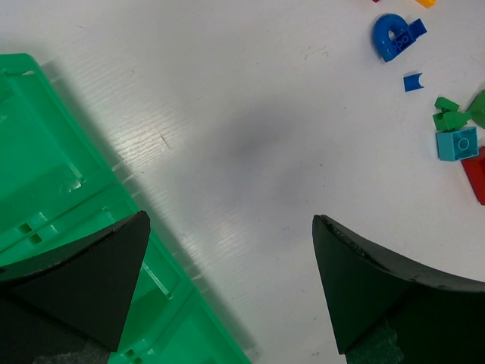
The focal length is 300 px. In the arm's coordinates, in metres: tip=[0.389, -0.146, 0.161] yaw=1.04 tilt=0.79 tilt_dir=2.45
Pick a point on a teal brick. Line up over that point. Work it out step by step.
Teal brick: pixel (458, 142)
Spot straight below the gripper: (212, 185)
Error right in the picture: about 0.262 m
Error up in the picture: about 0.046 m
Picture right, in the arm's axes = (cos(yaw), sin(yaw)) = (cos(1.04), sin(1.04)) = (0.506, 0.862)
Picture up, in the arm's axes = (-sin(yaw), cos(yaw)) = (-0.862, 0.506)
Move = error right * picture right + error up * picture up = 0.262 * (0.506, 0.862) + 0.046 * (-0.862, 0.506) = (0.093, 0.249) m
Target = tip + move = (0.389, -0.146) + (0.093, 0.249) = (0.482, 0.103) m
Distance to move = sqrt(0.093^2 + 0.249^2) = 0.266 m
Lined up already (within 0.02 m)? 0.266 >= 0.02, so no
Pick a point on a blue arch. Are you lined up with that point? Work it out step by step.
Blue arch: pixel (390, 36)
Spot straight below the gripper: (212, 185)
Error right in the picture: about 0.184 m
Error up in the picture: about 0.154 m
Picture right, in the arm's axes = (cos(yaw), sin(yaw)) = (cos(1.04), sin(1.04)) = (0.506, 0.862)
Picture up, in the arm's axes = (-sin(yaw), cos(yaw)) = (-0.862, 0.506)
Move = error right * picture right + error up * picture up = 0.184 * (0.506, 0.862) + 0.154 * (-0.862, 0.506) = (-0.040, 0.237) m
Target = tip + move = (0.389, -0.146) + (-0.040, 0.237) = (0.349, 0.091) m
Distance to move = sqrt((-0.040)^2 + 0.237^2) = 0.240 m
Lined up (within 0.02 m)? 0.240 >= 0.02, so no
